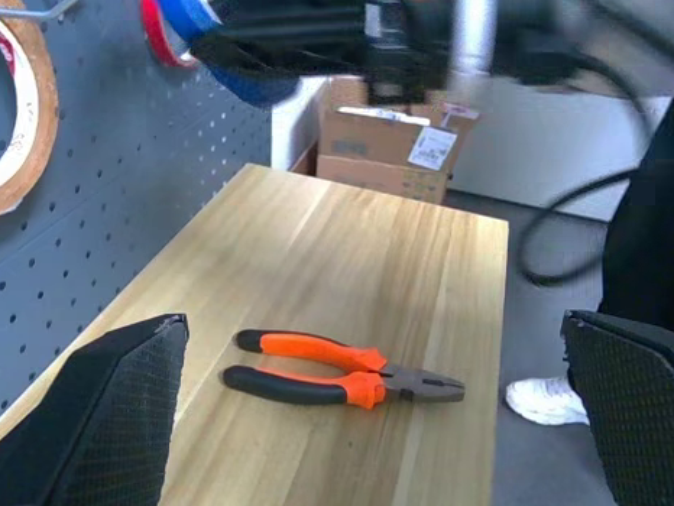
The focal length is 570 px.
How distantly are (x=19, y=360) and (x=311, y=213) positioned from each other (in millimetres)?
297

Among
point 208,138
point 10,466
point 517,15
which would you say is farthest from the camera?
point 208,138

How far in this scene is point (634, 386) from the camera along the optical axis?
8.1cm

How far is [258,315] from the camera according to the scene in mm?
429

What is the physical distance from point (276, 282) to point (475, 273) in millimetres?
173

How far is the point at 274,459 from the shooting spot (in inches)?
12.99

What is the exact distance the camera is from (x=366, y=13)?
0.225 m

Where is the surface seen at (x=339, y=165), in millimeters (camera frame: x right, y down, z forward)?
(6, -217, 1439)

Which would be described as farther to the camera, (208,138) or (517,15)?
(208,138)

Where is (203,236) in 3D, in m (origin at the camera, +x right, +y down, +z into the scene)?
(-0.117, -0.014, 0.503)

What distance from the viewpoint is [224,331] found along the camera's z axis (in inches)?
16.15

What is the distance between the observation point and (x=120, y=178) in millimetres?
393

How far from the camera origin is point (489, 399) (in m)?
0.383

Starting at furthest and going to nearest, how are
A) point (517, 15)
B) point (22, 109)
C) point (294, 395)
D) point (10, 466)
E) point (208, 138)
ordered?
point (208, 138) > point (294, 395) > point (22, 109) > point (517, 15) > point (10, 466)

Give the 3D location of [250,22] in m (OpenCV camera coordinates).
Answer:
(-0.035, -0.095, 0.239)

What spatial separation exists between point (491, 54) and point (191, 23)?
0.122 m

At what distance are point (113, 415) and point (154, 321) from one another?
1.09 inches

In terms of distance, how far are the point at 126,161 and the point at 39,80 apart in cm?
11.4

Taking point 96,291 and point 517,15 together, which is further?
point 96,291

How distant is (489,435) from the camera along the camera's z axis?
14.07 inches

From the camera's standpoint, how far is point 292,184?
1.972 feet

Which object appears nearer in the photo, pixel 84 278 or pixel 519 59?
pixel 519 59

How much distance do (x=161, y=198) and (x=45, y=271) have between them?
0.135 metres
